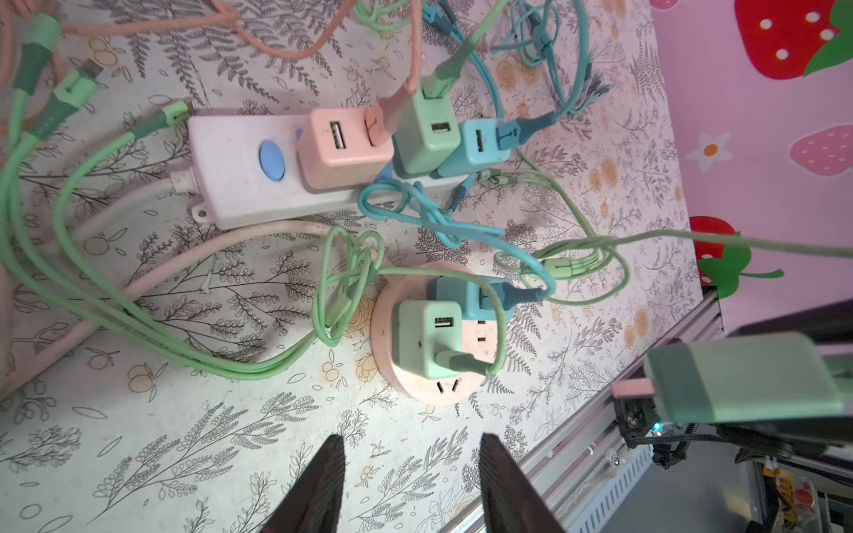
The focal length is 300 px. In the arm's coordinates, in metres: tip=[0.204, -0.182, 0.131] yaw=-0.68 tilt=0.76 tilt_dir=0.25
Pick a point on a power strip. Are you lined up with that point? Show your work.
Power strip: at (244, 195)
Spot straight below the gripper: (319, 380)
Error right in the image ≈ -0.049 m
Error up in the image ≈ 0.100 m
Image right, in the arm's axes = (cos(yaw), sin(yaw)) = (cos(-0.68), sin(-0.68)) = (0.778, -0.629)
Image up, in the arm's axes = (-sin(yaw), cos(yaw)) = (0.629, 0.778)
Move = error right × image right + error up × image up = -0.049 × (0.778, -0.629) + 0.100 × (0.629, 0.778) = (0.025, 0.109) m
Target = tip + move = (0.204, -0.182) + (0.025, 0.109) = (0.229, -0.073) m
Distance to move = √(0.025² + 0.109²) = 0.112 m
Lined up (within 0.02 m)? 0.112 ≥ 0.02, so no
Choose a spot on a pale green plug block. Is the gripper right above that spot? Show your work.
Pale green plug block: at (428, 320)
Spot straight below the gripper: (319, 380)
Error right in the image ≈ 0.039 m
Error up in the image ≈ 0.037 m
Image right, in the arm's axes = (cos(yaw), sin(yaw)) = (cos(-0.68), sin(-0.68)) = (0.778, -0.629)
Image up, in the arm's axes = (-sin(yaw), cos(yaw)) = (0.629, 0.778)
Move = error right × image right + error up × image up = 0.039 × (0.778, -0.629) + 0.037 × (0.629, 0.778) = (0.054, 0.004) m
Target = tip + move = (0.204, -0.182) + (0.054, 0.004) = (0.258, -0.178) m
Distance to move = √(0.054² + 0.004²) = 0.054 m
Lined up (within 0.02 m)? 0.054 ≥ 0.02, so no
